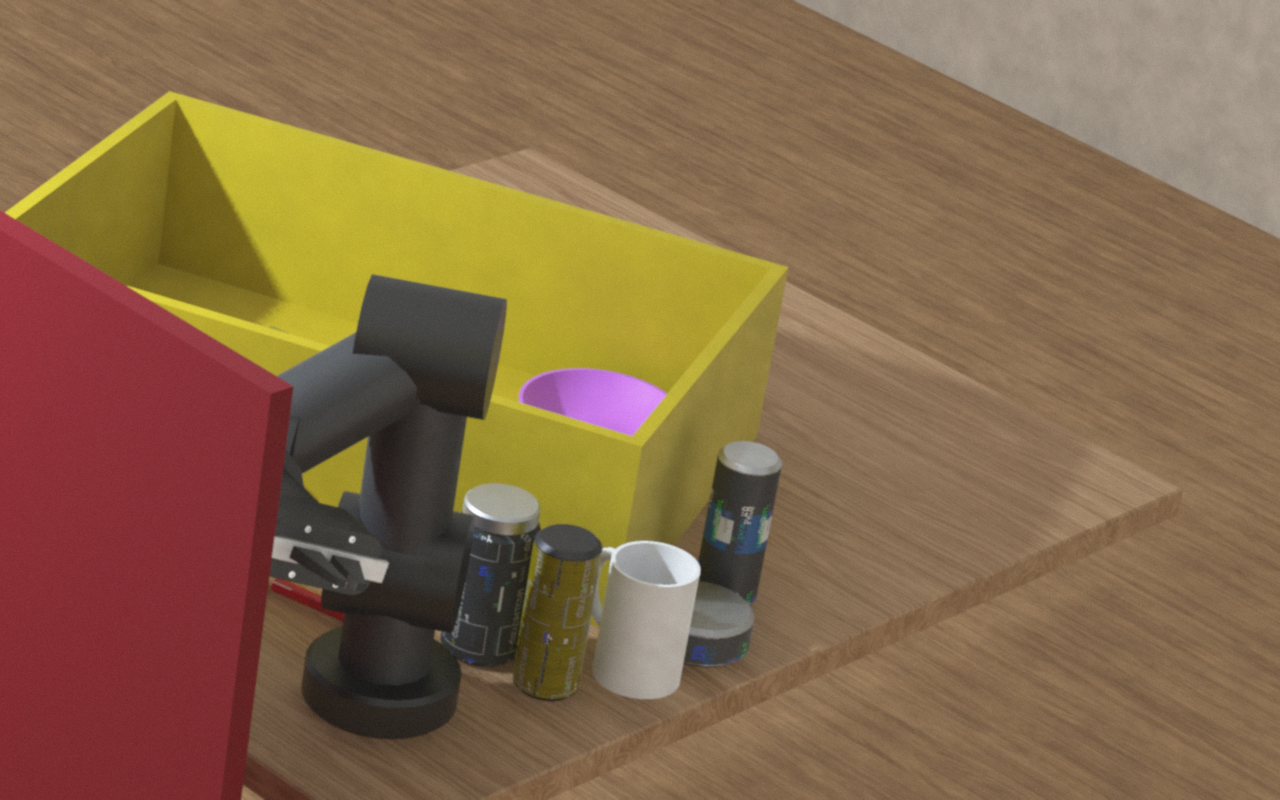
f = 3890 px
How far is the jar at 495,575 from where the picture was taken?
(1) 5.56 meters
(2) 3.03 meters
2
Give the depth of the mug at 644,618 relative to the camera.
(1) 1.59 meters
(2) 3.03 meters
2
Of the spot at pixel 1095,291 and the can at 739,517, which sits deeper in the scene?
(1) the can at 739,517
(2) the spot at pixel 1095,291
2
